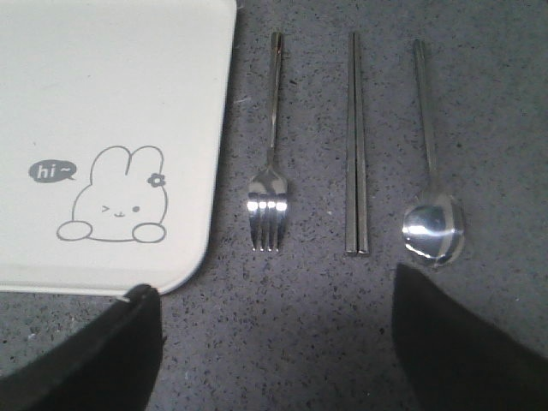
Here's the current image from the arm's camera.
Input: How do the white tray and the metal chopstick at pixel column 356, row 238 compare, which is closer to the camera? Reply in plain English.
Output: The metal chopstick.
